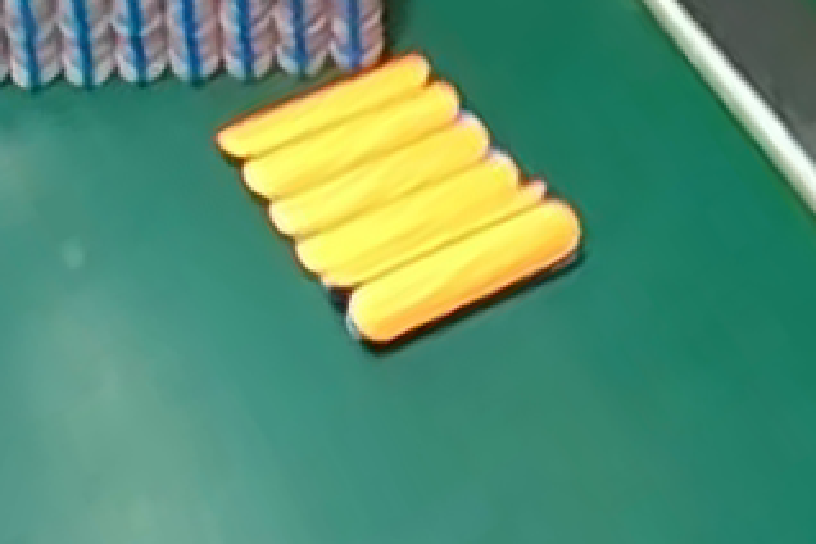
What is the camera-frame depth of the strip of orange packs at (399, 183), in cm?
49.1
